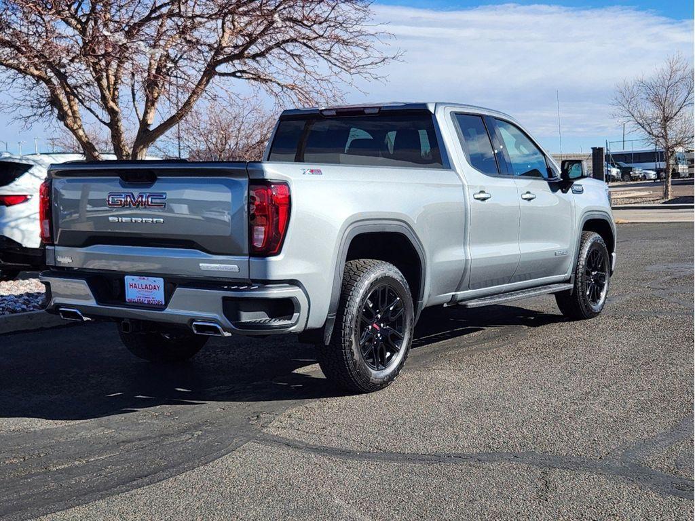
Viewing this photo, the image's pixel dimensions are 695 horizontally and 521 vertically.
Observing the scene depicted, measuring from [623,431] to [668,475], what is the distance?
0.67 metres

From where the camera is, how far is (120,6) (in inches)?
389

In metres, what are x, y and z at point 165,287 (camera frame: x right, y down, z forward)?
(-1.10, 0.17, 5.10)

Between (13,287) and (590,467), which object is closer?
(590,467)

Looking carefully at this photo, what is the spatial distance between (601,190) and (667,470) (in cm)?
480

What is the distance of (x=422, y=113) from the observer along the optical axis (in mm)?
6648

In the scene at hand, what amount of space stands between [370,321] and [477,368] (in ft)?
3.70

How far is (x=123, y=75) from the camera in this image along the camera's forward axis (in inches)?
408

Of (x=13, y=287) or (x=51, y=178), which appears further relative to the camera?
(x=13, y=287)

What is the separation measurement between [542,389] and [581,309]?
8.46ft

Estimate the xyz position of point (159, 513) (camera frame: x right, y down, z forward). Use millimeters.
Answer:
(-822, 1104, 3676)

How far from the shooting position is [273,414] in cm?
518

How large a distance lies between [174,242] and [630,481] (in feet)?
9.43

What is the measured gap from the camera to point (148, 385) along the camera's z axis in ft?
19.5

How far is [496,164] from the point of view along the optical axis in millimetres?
7031

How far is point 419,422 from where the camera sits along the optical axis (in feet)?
16.2

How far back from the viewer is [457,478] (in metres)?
4.04

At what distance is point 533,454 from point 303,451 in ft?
3.95

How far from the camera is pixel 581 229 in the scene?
8070mm

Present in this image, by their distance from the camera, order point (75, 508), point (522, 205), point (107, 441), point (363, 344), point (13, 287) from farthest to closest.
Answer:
point (13, 287)
point (522, 205)
point (363, 344)
point (107, 441)
point (75, 508)

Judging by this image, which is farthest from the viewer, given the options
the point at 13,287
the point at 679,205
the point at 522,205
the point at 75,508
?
the point at 679,205

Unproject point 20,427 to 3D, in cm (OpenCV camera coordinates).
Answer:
(-194, 99, 500)

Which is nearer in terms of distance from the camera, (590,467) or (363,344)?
(590,467)
